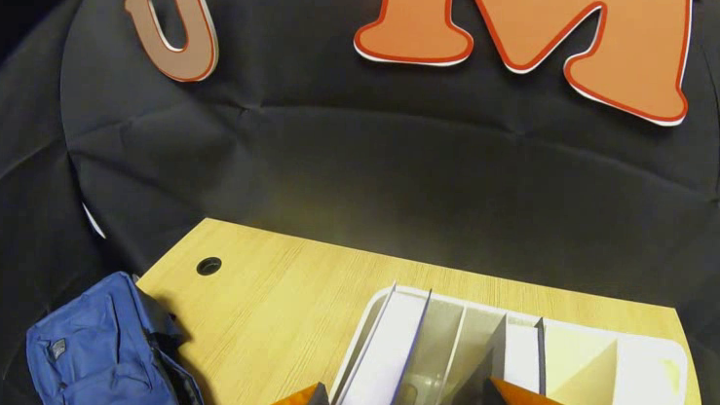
the surface at (621, 335) z-depth = 8 in
viewer distance to the surface at (206, 231) = 26 in
the surface at (399, 127) z-depth = 15 in
the surface at (308, 271) distance from lens = 21 in
